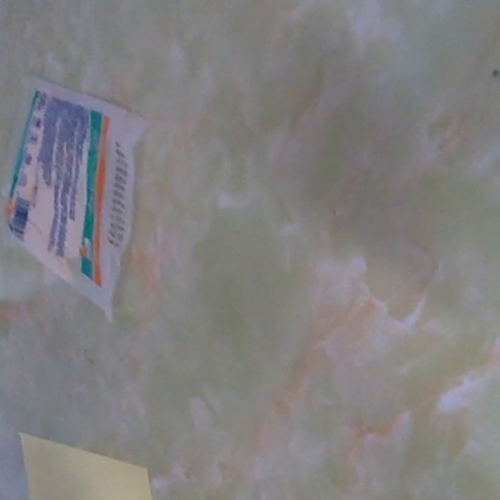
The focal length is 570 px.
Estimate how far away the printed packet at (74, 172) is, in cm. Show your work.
Actual span ≈ 9.3 cm
Edges: (57, 274), (88, 97)
Span in pixels = √((88 − 57)² + (274 − 97)²) = 180 px
Depth = focal length × actual span ÷ span in pixels = 570 × 9.3 ÷ 180 = 29.4 cm
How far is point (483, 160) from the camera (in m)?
0.133
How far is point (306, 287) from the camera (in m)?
0.181
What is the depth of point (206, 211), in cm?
21.4
